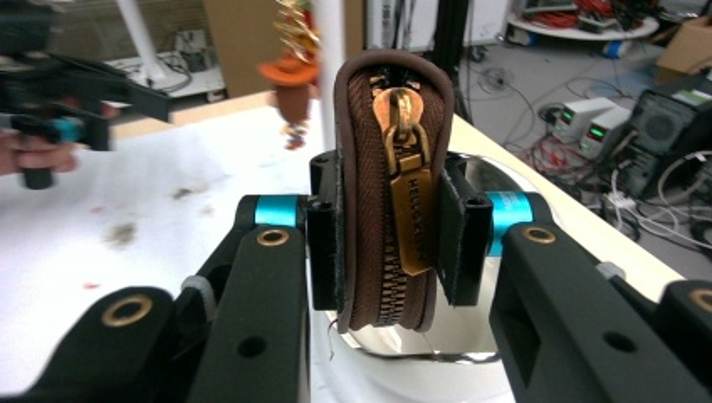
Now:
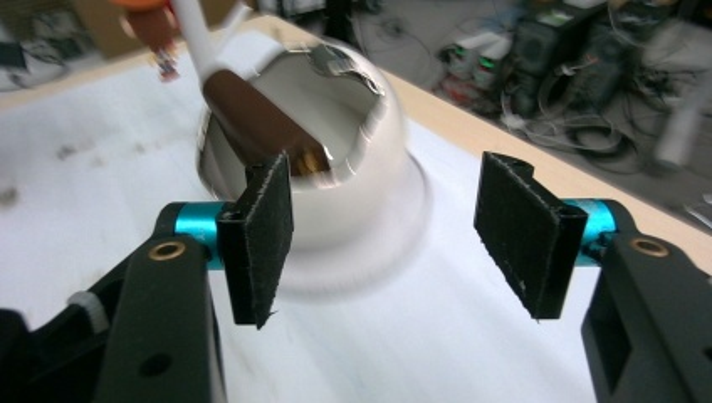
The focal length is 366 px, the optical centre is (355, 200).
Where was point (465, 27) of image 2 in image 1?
[575, 87]
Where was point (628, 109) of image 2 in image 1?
out of view
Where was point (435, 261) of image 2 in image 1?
out of view
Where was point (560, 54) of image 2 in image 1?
[691, 135]
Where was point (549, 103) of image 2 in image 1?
[668, 186]
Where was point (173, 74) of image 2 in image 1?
[301, 144]
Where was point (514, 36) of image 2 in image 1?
[635, 106]
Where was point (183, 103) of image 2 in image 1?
[296, 157]
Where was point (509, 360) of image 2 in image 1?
out of view
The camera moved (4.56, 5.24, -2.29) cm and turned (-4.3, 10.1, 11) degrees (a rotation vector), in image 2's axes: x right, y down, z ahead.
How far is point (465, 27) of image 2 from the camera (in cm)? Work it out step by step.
In image 1: (575, 87)
Lens distortion: small
Without the rotation = (575, 87) rotated by (4.3, -10.1, -11) degrees = (474, 34)
Disparity in x = 474 - 465 = 9 px, too small to triangulate
Depth ≈ 214.1 cm
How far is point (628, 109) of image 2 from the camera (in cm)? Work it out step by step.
In image 1: out of view, so can't triangulate
Depth ≈ 144.4 cm
